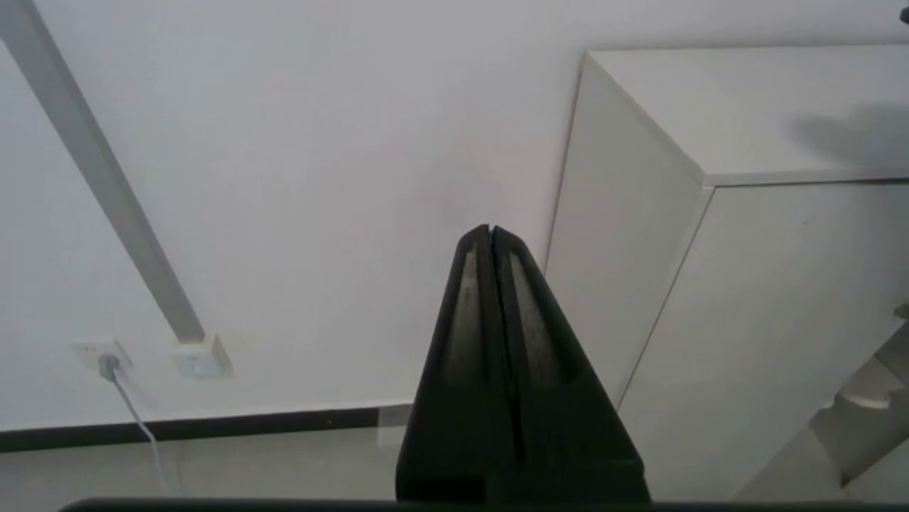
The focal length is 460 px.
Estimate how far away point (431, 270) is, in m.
0.69
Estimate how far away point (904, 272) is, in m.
0.36
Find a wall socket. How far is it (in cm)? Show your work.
Position in the image: (90, 349)
Endpoints: (78, 356), (123, 351)
Apparent span = √((123 - 78)² + (356 - 351)²) = 45 px
Physical span ≈ 7.2 cm
Depth = focal length · physical span / apparent span = 460 · 7.2 / 45 = 73.6 cm
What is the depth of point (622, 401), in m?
0.45
